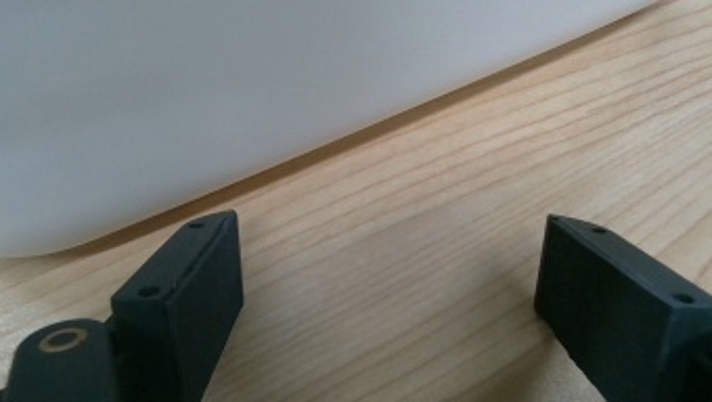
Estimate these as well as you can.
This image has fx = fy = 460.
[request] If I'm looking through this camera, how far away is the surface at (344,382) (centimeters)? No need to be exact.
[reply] That's 10cm.
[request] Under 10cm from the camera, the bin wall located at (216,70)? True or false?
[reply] true
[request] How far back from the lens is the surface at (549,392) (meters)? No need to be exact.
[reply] The camera is 0.10m from the surface at (549,392).
